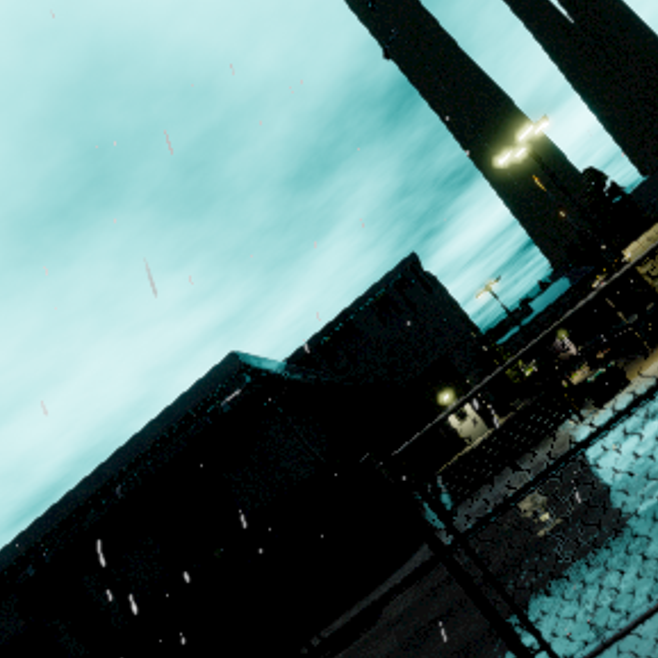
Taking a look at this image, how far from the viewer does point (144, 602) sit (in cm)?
2976

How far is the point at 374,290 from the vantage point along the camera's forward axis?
58.8 meters

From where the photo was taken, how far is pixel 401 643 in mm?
16093

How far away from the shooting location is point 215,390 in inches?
1146

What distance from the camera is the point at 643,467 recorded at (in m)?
14.8

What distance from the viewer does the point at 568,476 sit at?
2021 cm

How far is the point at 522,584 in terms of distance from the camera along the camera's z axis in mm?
13300

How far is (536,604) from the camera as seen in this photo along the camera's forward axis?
11538 millimetres
